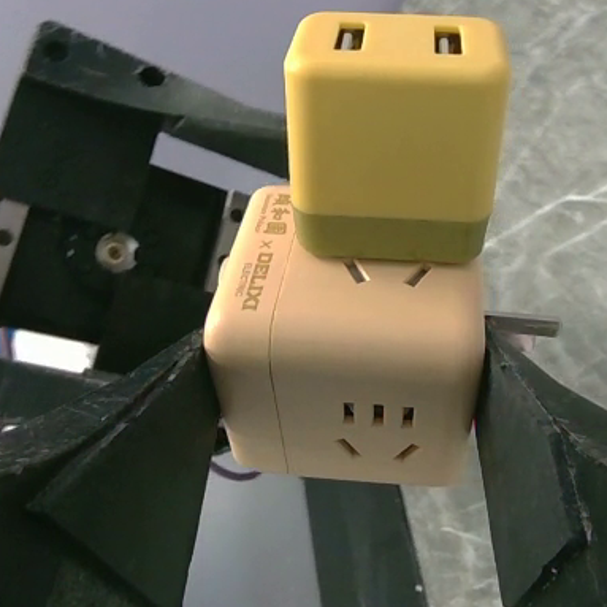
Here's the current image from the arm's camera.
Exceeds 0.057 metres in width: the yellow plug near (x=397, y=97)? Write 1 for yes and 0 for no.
0
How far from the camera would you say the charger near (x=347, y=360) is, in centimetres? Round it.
12 centimetres from the camera.
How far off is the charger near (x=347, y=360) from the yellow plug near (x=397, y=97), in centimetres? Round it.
About 5 centimetres.
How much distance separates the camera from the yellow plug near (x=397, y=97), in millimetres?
Close to 107 millimetres.
